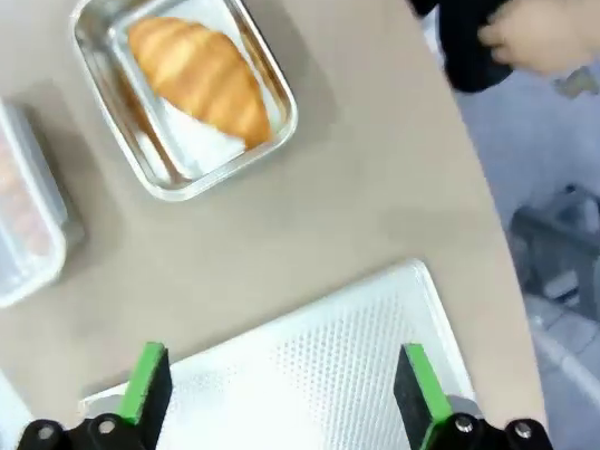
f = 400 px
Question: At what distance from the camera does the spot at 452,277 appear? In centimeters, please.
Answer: Roughly 35.3 cm.

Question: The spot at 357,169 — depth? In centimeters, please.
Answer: It's about 33.3 cm away.

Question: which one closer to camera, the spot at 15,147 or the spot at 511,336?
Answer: That's the spot at 15,147.

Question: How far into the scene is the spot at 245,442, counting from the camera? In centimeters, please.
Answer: It's roughly 40.1 cm from the lens.

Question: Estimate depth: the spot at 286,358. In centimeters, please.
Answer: Roughly 37.4 cm.

